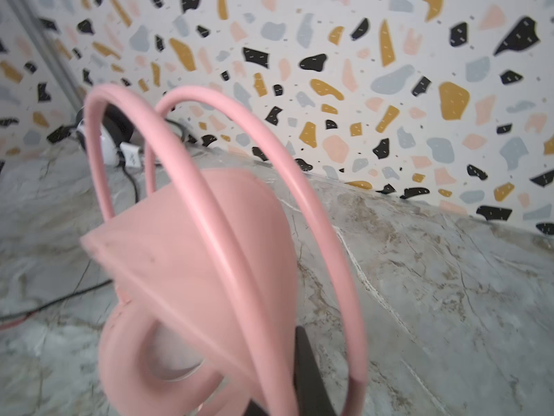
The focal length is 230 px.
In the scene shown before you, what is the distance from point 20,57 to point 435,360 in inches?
37.88

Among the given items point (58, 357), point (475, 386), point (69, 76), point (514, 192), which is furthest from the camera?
point (69, 76)

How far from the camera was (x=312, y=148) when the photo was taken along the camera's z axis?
1.678 feet

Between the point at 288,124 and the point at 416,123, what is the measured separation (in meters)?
0.244

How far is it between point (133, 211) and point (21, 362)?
14.76 inches

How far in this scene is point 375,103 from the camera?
404 mm

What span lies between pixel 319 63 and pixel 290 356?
43.1cm

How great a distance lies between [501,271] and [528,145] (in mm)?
195

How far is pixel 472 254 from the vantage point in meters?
0.386

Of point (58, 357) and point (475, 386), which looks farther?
point (58, 357)

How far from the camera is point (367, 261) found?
0.380 meters

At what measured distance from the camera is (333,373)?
283mm

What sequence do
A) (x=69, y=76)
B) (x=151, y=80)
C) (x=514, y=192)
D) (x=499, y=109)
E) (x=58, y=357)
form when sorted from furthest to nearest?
(x=69, y=76), (x=151, y=80), (x=514, y=192), (x=499, y=109), (x=58, y=357)

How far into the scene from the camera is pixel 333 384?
276 mm

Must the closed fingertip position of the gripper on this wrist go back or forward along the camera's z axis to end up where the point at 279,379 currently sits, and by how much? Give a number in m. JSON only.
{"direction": "back", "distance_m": 0.037}

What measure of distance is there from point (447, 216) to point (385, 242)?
0.157 m

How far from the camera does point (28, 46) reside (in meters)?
0.559

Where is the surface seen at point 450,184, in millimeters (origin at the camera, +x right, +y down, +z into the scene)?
(343, -43, 442)

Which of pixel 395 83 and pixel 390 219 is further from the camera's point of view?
pixel 390 219

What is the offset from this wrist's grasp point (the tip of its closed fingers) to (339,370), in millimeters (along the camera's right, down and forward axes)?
(73, 137, 191)

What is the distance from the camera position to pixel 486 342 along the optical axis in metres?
0.301

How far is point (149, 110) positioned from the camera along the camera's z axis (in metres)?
0.065

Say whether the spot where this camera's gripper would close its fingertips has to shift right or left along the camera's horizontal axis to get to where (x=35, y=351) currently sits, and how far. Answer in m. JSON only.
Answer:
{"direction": "left", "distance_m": 0.302}

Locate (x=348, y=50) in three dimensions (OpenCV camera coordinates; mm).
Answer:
(116, -237, 369)

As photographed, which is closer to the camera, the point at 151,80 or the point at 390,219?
the point at 390,219

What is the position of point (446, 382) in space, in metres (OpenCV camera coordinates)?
(0.207, 0.198, 0.274)

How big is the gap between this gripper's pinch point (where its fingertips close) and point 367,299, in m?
0.288
